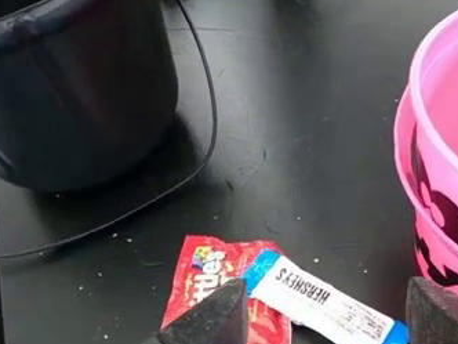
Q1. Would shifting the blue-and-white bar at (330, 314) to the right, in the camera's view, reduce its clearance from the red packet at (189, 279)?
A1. no

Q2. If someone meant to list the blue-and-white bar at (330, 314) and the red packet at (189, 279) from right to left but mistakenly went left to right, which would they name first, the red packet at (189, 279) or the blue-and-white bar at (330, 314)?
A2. the red packet

